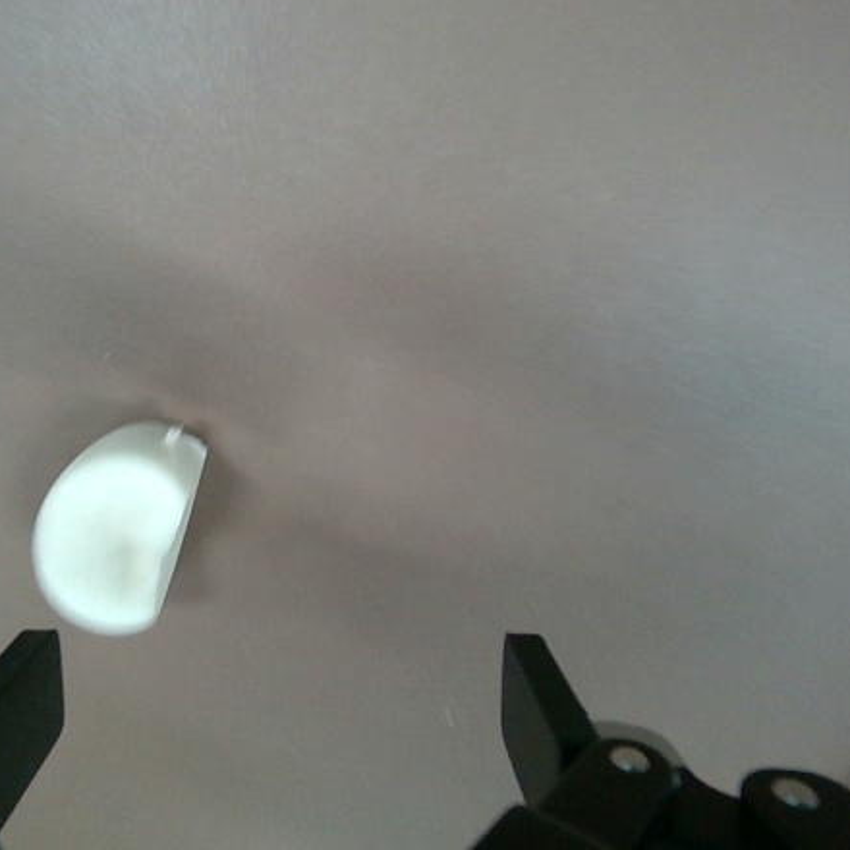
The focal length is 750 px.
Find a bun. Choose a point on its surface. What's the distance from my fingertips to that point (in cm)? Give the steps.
Where the fingertips would meet: at (281, 677), depth ≈ 16.4 cm
Bun: at (120, 528), depth ≈ 22.4 cm
Forward = object depth − fingertip depth = 22.4 − 16.4 = 6.0 cm
Right of the fingertips ≈ -5.2 cm
Down from the fingertips ≈ -2.2 cm
Straight-line distance = √(forward² + right² + down²) = √(6.0² + (-5.2)² + (-2.2)²) = 8.2 cm
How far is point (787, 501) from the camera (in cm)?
24.5
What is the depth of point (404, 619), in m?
0.263
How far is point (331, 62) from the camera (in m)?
0.210
